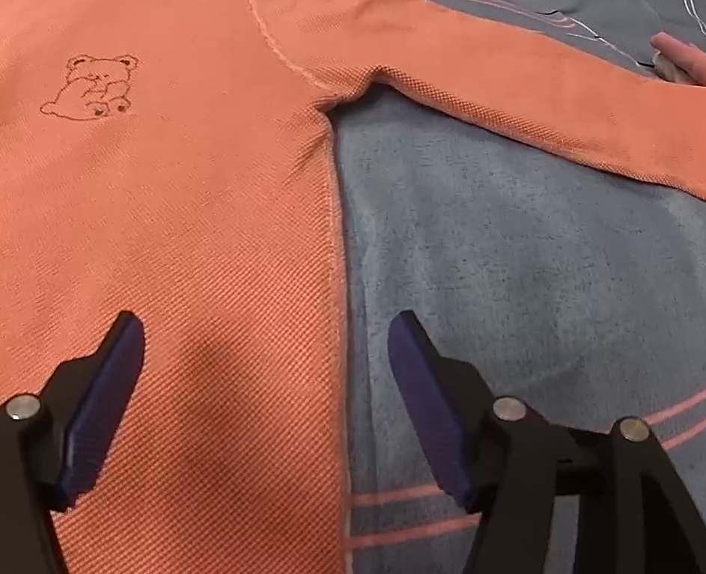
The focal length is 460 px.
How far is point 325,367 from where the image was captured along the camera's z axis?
148 millimetres

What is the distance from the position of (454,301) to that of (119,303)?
123 mm

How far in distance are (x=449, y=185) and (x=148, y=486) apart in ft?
0.553

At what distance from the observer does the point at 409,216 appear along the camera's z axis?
189 millimetres

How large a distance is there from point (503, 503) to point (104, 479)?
114 mm

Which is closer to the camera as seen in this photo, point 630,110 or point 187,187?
point 187,187

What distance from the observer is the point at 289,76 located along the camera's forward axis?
21.1 cm

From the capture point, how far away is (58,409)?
7.2 centimetres

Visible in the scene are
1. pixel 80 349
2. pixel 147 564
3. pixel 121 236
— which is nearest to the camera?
pixel 147 564

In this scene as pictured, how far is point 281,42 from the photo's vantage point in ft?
0.738

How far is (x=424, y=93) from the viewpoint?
212mm

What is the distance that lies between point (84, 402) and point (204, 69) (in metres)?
0.194

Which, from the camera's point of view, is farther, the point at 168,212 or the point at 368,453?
the point at 168,212

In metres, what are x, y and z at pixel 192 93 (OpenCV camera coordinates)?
(-0.078, -0.094, 0.201)

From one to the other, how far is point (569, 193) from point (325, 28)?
16.4 cm

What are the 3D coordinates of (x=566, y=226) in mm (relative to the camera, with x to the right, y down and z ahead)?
(102, -24, 200)

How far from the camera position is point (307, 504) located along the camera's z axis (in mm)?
128

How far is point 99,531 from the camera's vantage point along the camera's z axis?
11.0 centimetres

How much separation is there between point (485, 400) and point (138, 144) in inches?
6.92

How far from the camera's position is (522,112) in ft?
0.730

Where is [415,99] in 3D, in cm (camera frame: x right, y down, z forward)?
(3.4, -9.2, 21.7)

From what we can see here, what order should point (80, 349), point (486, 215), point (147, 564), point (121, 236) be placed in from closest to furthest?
point (147, 564) → point (80, 349) → point (121, 236) → point (486, 215)

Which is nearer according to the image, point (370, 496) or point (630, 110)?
point (370, 496)
